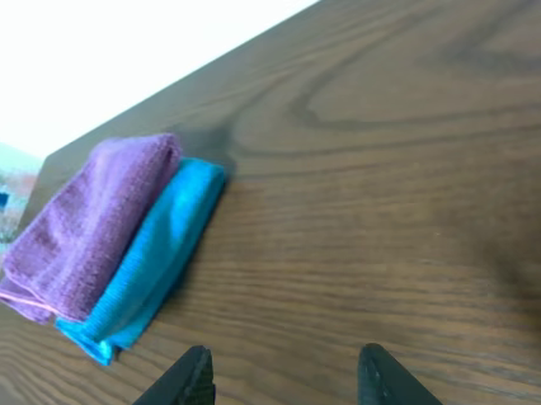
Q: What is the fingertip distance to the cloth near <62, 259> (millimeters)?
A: 248
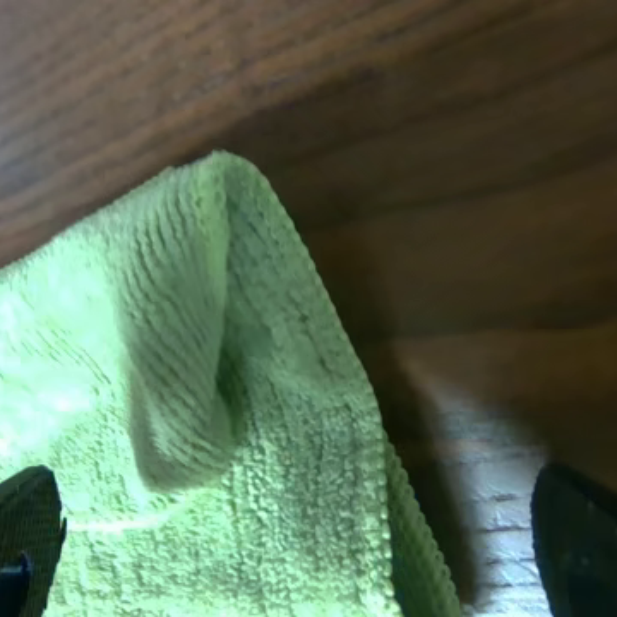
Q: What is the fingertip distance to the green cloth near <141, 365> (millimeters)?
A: 39
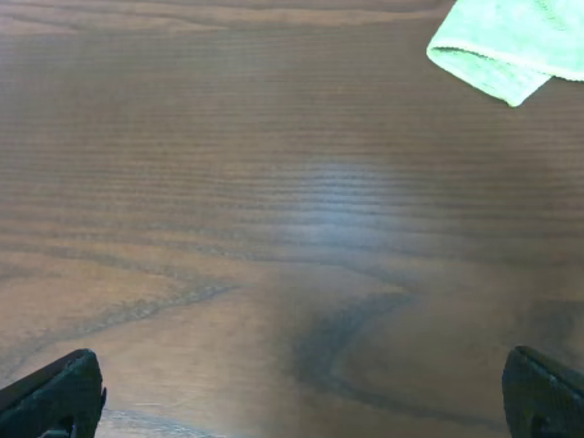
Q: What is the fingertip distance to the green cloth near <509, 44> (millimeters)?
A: 239
